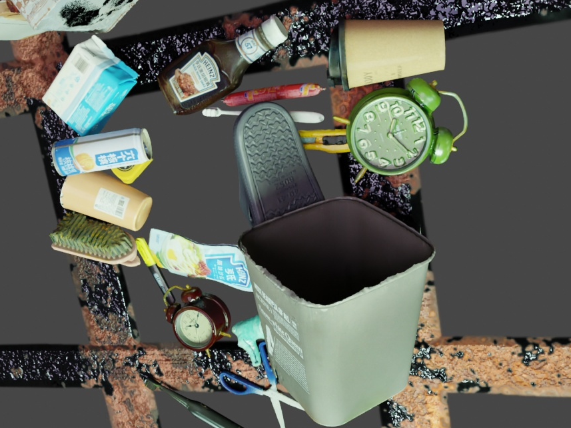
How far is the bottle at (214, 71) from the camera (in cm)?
85.2
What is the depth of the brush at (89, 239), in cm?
98.1
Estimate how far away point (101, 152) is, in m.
0.876
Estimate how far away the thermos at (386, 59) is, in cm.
76.3
